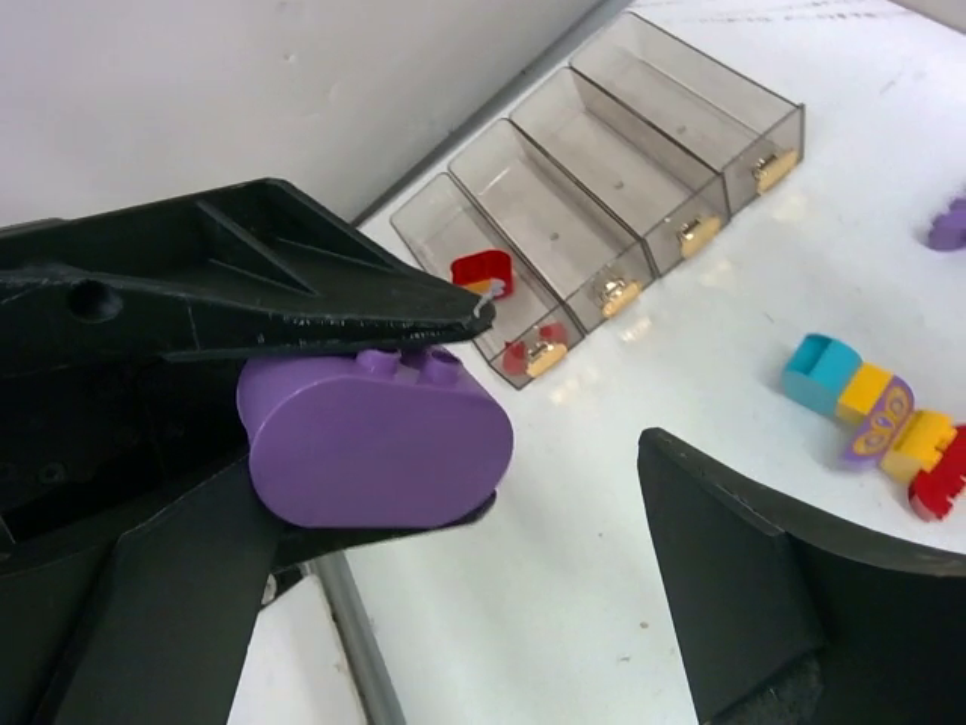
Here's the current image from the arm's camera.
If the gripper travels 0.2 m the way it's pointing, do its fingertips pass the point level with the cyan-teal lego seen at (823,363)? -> yes
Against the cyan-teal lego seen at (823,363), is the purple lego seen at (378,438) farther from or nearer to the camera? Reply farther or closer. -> closer
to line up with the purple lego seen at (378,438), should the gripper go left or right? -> left
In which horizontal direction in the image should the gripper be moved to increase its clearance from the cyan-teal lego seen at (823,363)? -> left
